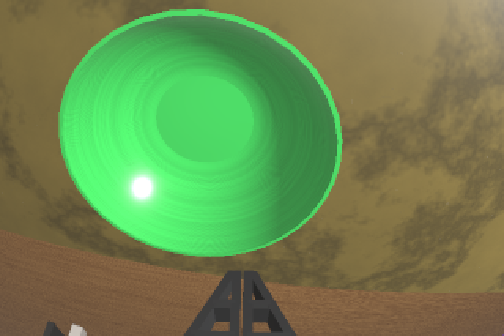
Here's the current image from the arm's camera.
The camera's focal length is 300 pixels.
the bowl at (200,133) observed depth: 0.232 m
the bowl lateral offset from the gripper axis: 0.038 m left
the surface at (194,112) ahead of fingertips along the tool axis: 0.149 m
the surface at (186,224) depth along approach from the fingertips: 0.113 m
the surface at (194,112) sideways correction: 0.041 m left
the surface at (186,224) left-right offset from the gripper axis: 0.053 m left
